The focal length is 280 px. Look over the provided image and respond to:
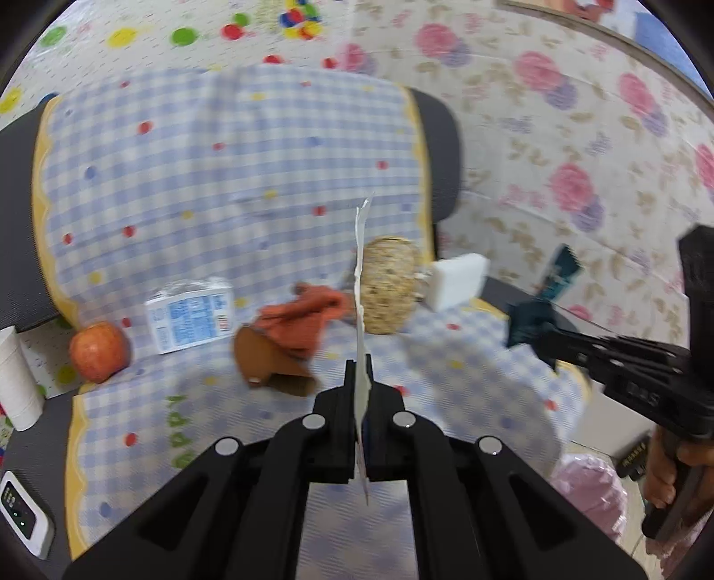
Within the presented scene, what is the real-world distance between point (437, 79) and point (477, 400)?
673 millimetres

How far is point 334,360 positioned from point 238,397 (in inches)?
3.98

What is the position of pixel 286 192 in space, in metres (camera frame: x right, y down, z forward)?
(-0.089, -0.138, 0.324)

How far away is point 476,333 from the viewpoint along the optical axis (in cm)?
34.2

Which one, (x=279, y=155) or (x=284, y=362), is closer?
(x=284, y=362)

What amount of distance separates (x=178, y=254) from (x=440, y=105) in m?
0.520

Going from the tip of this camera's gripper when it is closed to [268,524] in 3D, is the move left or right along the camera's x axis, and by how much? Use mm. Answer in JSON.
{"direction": "left", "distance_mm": 17}

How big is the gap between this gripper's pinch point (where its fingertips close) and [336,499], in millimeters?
98

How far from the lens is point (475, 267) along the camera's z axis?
0.380 meters

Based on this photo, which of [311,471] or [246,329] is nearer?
[311,471]

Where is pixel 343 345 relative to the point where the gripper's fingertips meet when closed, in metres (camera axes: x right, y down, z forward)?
(-0.014, 0.013, 0.165)

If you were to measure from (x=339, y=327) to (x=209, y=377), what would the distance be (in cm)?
15.9

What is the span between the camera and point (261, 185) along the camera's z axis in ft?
0.994

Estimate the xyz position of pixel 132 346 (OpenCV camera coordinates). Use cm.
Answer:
(-29.3, 6.0, 26.9)

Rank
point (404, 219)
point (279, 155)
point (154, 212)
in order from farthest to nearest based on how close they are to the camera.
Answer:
point (404, 219) > point (279, 155) > point (154, 212)

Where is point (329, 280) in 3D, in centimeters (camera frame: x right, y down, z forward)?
(-4.0, -3.2, 41.6)

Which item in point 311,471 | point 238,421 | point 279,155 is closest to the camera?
point 311,471

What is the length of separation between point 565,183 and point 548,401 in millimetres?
476

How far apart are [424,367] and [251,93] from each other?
0.390m

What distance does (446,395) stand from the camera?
245 millimetres

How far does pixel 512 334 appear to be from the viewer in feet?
0.558

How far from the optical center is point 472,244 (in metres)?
0.621

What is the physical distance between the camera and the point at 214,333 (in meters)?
0.291

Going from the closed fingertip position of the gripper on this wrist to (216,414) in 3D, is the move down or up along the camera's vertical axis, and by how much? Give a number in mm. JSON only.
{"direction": "down", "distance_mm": 63}

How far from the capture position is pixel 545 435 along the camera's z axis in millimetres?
201

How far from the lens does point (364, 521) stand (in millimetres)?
135

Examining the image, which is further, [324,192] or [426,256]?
[426,256]
